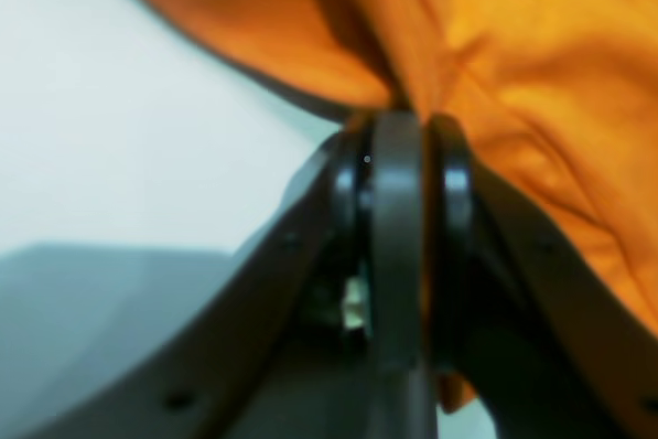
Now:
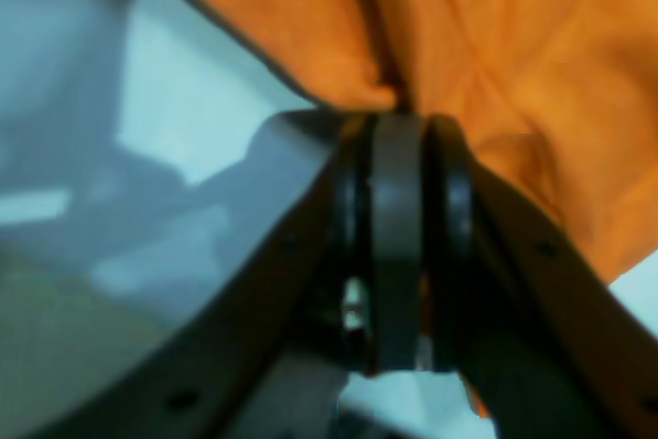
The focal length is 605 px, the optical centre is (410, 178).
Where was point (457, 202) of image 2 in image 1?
on the gripper
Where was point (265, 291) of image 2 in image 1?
on the gripper
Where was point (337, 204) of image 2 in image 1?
on the gripper
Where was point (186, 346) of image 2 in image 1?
on the gripper
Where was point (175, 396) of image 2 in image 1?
on the gripper
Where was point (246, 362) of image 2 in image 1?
on the gripper
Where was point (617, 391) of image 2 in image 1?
on the gripper
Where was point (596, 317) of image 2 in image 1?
on the gripper
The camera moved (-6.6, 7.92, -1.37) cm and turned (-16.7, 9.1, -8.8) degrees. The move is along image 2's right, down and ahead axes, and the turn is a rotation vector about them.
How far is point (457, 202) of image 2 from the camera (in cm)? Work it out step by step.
In image 1: it moves with the camera, so can't triangulate
Depth ~ 8.9 cm
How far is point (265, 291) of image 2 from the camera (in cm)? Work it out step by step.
In image 1: it moves with the camera, so can't triangulate
Depth ~ 7.4 cm
